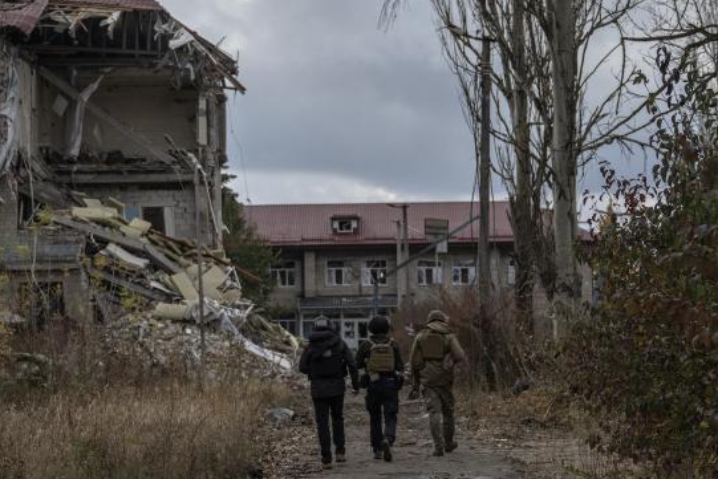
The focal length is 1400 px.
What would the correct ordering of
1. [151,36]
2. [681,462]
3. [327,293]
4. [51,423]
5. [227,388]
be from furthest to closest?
[327,293], [151,36], [227,388], [51,423], [681,462]

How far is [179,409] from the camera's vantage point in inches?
603

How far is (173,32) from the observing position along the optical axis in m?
40.0

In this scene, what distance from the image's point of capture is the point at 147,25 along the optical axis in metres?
40.6

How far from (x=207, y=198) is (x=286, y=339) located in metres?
5.09

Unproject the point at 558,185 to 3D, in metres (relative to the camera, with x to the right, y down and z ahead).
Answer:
(3.10, -0.85, 21.74)

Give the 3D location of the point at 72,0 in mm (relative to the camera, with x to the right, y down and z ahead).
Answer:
(-8539, -7115, 41299)

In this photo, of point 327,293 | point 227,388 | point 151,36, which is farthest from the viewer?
point 327,293

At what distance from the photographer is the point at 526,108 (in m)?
28.8

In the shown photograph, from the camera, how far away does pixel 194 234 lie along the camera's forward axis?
42520 millimetres

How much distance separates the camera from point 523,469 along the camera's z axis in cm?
1565

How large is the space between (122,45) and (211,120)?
4345mm

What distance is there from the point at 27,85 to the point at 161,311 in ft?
35.1

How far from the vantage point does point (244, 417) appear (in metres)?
17.0

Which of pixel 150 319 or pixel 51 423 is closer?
pixel 51 423

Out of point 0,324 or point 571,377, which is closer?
point 571,377

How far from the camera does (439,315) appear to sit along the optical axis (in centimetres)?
1797

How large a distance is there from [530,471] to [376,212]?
64.0 meters

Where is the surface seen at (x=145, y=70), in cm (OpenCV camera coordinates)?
(-640, -505, 4163)

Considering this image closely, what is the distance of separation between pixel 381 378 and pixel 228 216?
47455mm

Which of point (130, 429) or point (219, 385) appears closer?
point (130, 429)

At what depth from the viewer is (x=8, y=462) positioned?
9.29m

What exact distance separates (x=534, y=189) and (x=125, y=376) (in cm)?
1188
